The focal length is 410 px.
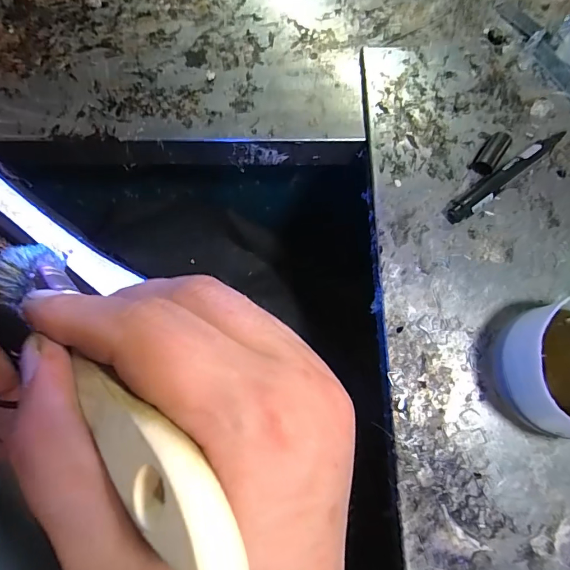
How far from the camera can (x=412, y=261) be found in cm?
33.4

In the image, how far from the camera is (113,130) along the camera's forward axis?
1.200 ft

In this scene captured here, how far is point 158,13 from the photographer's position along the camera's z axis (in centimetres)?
39.7

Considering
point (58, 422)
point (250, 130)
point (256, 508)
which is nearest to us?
point (256, 508)

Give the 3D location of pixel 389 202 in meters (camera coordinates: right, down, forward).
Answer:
(0.088, -0.069, 0.347)

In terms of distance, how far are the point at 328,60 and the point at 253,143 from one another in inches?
4.40

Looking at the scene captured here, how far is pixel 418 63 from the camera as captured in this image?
1.238 ft

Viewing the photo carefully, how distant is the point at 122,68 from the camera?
1.243 feet

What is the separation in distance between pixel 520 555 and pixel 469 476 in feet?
0.181

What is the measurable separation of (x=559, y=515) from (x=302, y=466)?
297 mm

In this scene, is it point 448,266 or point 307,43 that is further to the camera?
point 307,43

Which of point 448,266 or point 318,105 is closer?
point 448,266

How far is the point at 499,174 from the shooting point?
0.338 metres

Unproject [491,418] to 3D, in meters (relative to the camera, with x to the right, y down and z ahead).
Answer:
(0.150, 0.097, 0.308)

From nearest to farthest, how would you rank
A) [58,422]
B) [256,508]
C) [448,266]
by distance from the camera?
[256,508], [58,422], [448,266]

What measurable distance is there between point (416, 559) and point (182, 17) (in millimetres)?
497

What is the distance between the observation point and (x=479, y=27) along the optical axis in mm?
403

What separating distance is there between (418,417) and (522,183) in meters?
0.212

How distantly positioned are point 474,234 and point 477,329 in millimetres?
77

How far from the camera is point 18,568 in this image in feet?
0.877

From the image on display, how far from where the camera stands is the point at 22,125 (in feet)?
1.189

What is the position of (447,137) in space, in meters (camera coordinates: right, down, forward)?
(0.142, -0.130, 0.361)

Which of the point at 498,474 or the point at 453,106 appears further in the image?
the point at 453,106
